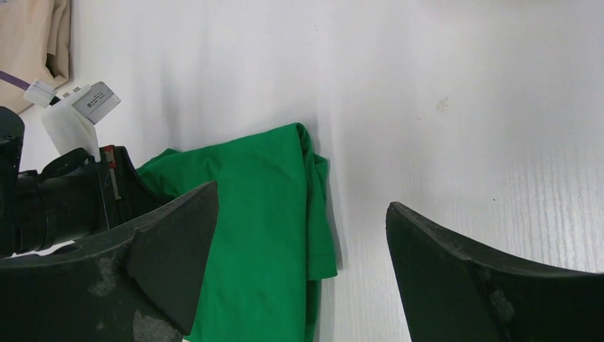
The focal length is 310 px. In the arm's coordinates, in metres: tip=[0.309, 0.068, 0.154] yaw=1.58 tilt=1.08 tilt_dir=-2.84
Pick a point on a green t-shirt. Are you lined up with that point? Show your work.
Green t-shirt: at (263, 214)
Spot straight below the gripper: (375, 209)
Offset right in the image ≈ -0.103 m
Offset up in the image ≈ -0.005 m
Image right, in the arm's axes = (cos(yaw), sin(yaw)) = (cos(1.58), sin(1.58)) = (-0.009, 1.000)
Image up, in the arm's axes = (-sin(yaw), cos(yaw)) = (-1.000, -0.009)
Move = offset right * image right + offset up * image up = -0.103 * (-0.009, 1.000) + (-0.005) * (-1.000, -0.009) = (0.006, -0.103) m
Goal = tip + move = (0.309, 0.068) + (0.006, -0.103) = (0.315, -0.035) m
Distance to move = sqrt(0.006^2 + (-0.103)^2) = 0.103 m
Lined up (within 0.02 m)? 0.103 >= 0.02, so no
